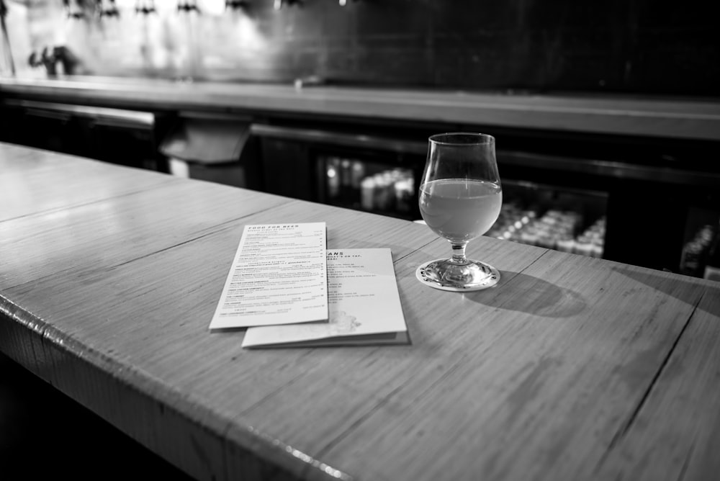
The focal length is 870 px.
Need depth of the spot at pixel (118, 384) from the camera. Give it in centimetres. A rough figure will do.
71 centimetres
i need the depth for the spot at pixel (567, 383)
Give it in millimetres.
678 millimetres
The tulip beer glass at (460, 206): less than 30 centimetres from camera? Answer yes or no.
no
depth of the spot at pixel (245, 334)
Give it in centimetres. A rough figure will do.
75 centimetres
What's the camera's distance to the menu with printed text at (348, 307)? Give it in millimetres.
793 millimetres
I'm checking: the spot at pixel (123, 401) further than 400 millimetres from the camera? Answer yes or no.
yes
